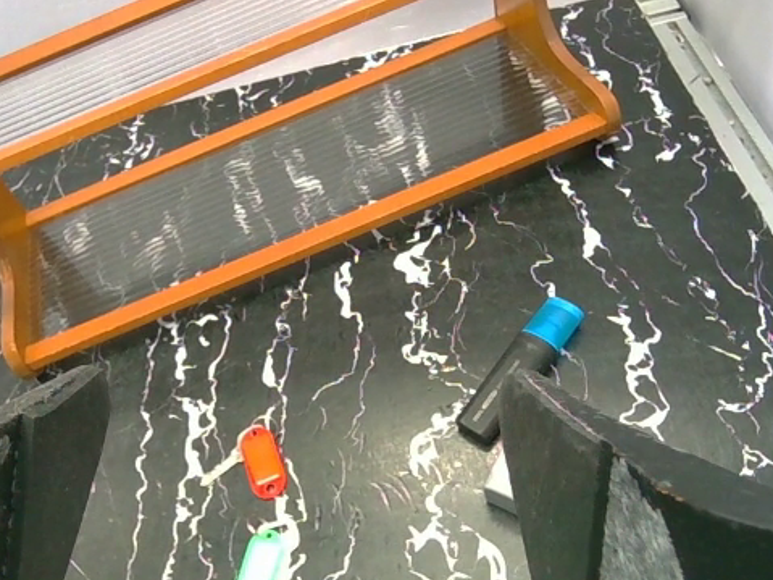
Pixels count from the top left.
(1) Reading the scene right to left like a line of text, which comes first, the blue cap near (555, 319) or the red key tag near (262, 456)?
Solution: the blue cap
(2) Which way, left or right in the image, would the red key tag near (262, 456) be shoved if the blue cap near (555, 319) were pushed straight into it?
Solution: left
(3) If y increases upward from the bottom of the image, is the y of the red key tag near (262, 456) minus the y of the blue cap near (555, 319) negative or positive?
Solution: negative
